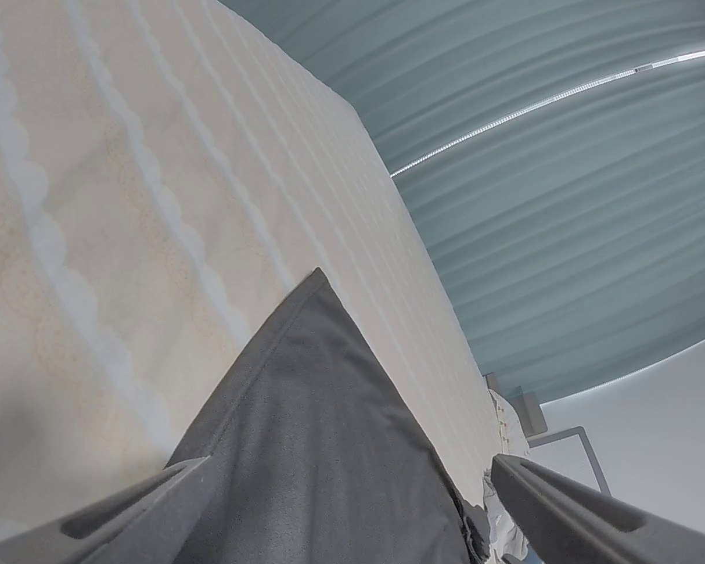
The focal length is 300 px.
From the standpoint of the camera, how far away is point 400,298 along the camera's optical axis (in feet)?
1.819

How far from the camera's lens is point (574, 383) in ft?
5.381

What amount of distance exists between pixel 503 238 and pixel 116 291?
1.623m

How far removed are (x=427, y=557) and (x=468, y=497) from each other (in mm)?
286

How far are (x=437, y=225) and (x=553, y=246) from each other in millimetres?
628

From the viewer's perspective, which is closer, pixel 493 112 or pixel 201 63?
pixel 201 63

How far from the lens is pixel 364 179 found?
72.2cm

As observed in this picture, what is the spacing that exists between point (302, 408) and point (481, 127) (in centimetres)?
154.6

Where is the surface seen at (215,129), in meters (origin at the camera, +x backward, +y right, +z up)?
(-0.246, -0.122, 0.139)

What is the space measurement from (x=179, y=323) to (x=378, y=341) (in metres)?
0.266

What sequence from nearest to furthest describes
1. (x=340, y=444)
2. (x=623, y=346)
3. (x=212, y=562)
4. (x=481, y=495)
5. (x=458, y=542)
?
(x=212, y=562)
(x=340, y=444)
(x=458, y=542)
(x=481, y=495)
(x=623, y=346)

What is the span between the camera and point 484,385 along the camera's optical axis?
130.3cm

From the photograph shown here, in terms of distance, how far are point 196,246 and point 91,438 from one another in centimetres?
12.4

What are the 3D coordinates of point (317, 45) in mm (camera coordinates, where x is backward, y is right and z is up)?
(-1358, -176, 1238)

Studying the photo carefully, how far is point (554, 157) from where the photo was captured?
1266 millimetres

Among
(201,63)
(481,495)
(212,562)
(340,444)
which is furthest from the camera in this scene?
(481,495)

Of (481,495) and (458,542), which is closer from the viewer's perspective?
(458,542)

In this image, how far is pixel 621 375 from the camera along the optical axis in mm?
1513

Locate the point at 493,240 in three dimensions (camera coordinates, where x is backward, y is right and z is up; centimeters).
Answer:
(-147.8, 72.3, 22.3)

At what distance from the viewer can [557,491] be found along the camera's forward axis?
5.7 cm

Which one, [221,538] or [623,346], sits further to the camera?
[623,346]

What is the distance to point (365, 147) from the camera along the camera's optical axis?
993mm

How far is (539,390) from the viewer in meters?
1.729
